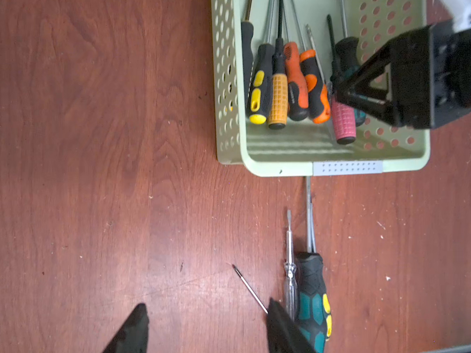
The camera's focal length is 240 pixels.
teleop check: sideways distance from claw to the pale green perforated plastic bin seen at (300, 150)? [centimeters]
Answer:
right: 11.4 centimeters
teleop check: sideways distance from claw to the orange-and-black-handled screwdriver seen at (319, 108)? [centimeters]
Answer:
right: 12.9 centimeters
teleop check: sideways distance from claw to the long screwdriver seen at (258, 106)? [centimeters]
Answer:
right: 5.4 centimeters
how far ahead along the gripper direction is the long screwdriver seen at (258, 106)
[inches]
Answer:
approx. 7.5 inches
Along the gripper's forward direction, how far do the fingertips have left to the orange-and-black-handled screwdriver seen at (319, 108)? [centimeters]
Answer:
approx. 21.3 centimeters
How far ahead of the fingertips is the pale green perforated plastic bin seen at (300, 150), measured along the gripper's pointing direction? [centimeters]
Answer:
approx. 21.0 centimeters
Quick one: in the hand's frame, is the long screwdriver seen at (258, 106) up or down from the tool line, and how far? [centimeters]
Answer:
up: 3.6 centimeters
